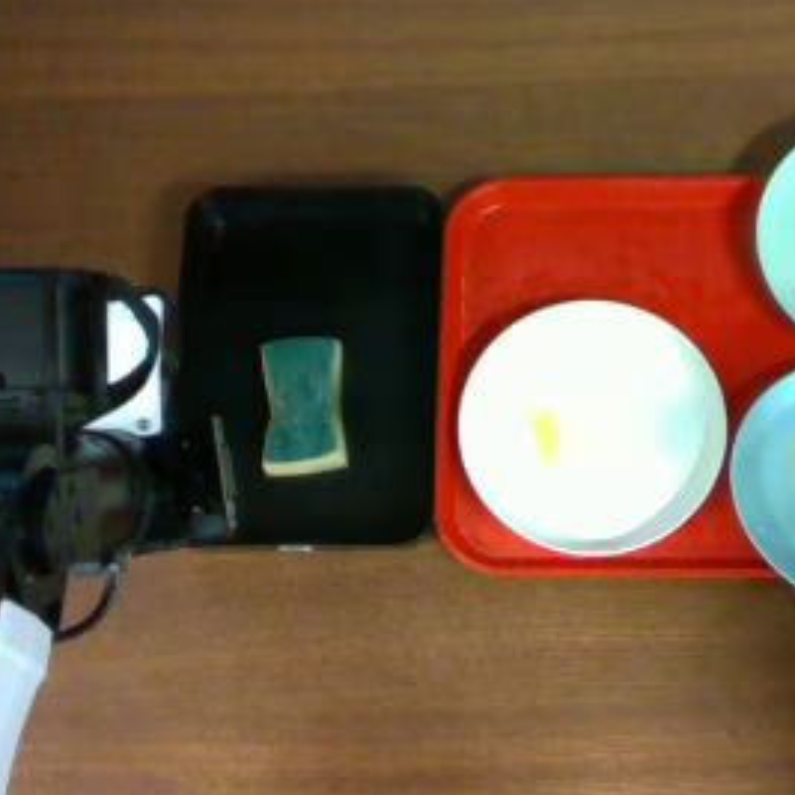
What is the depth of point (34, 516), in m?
0.486
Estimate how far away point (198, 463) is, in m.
0.651
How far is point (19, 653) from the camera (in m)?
0.468
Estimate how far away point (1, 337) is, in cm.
53.4
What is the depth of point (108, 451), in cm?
59.8
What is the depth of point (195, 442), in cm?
65.1
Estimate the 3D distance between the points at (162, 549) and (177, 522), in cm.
1.5
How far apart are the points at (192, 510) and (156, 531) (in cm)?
1.9
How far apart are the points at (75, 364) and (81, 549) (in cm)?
8.5
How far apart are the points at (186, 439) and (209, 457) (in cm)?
1.5
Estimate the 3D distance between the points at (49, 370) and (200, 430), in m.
0.119
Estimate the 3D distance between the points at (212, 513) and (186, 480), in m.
0.020
